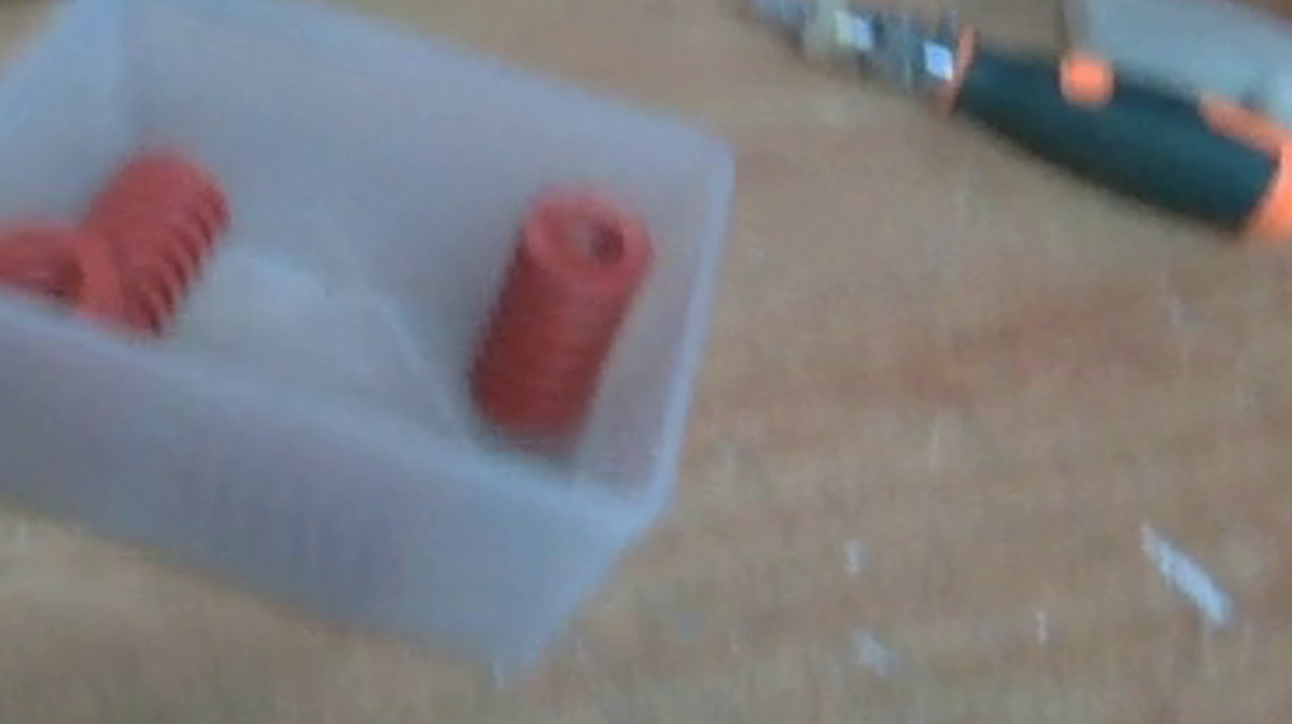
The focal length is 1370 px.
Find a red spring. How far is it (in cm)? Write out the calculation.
Location: (579, 260)
Edges: (506, 432), (605, 200)
Apparent span = √((605 − 506)² + (432 − 200)²) = 252 px
Actual span ≈ 5.9 cm
Distance = focal length × actual span ÷ apparent span = 1370 × 5.9 ÷ 252 = 32.1 cm
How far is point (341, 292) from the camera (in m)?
0.342
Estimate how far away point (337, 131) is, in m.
0.315
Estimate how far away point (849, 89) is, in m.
0.458
